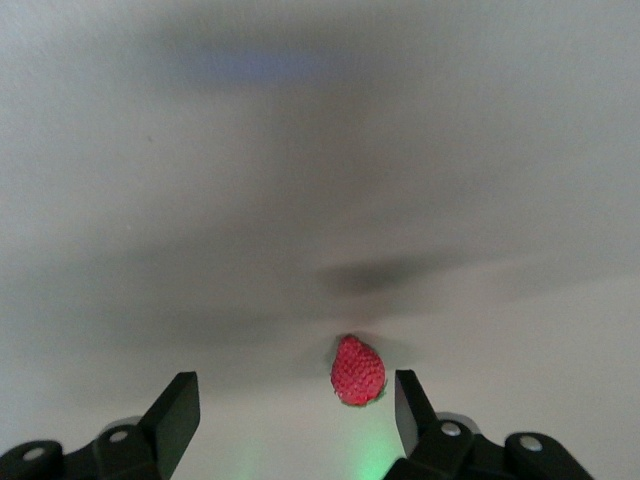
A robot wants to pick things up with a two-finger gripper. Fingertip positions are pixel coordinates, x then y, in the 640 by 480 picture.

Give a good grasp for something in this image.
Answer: [[311, 357], [403, 358]]

